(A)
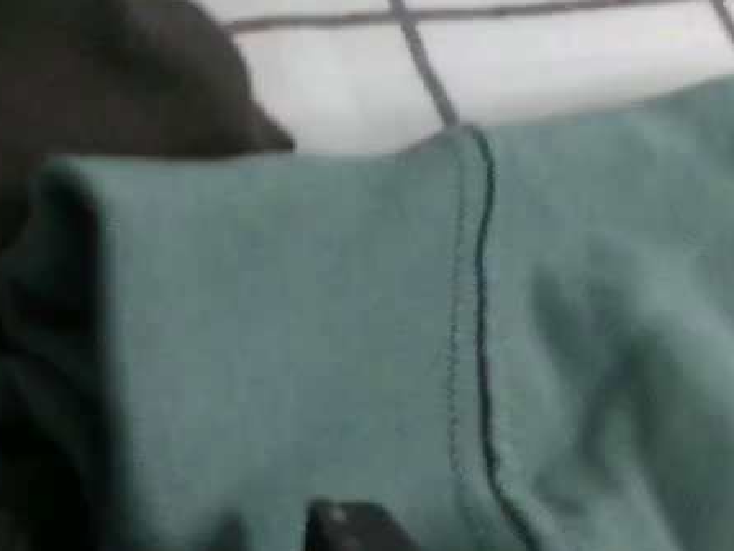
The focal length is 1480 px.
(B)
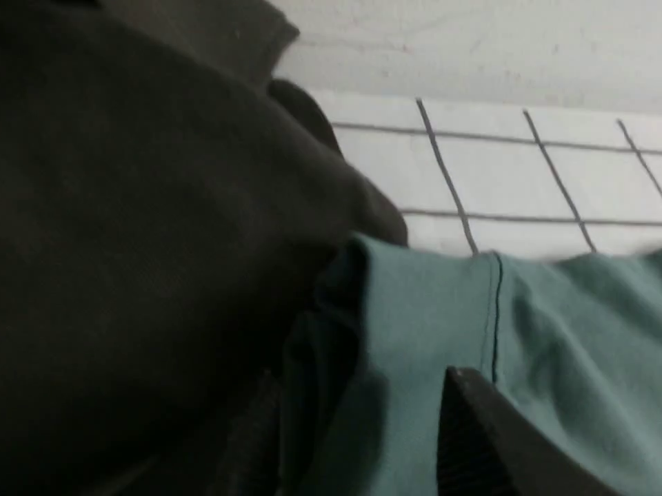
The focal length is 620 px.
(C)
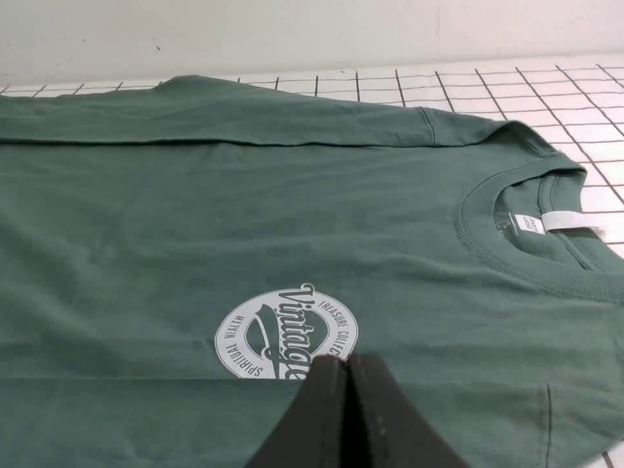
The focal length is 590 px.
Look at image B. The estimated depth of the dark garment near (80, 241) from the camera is 118 millimetres.
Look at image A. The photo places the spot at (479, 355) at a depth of 155 millimetres.
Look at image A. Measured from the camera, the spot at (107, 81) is 148 millimetres away.
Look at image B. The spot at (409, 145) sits 233 millimetres from the camera.
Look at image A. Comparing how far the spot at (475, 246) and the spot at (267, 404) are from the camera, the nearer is the spot at (267, 404).
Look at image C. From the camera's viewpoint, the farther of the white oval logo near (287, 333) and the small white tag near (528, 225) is the small white tag.
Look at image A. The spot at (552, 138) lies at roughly 181 millimetres from the camera.
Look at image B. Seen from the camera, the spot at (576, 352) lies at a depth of 178 millimetres.
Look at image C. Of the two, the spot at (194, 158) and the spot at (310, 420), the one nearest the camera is the spot at (310, 420).
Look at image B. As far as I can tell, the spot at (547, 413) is 167 millimetres from the camera.
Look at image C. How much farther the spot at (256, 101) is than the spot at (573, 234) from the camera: 178 millimetres.
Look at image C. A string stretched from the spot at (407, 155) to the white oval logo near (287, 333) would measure 233 millimetres.
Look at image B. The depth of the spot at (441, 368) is 149 millimetres.
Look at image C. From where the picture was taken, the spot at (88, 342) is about 332 millimetres away.
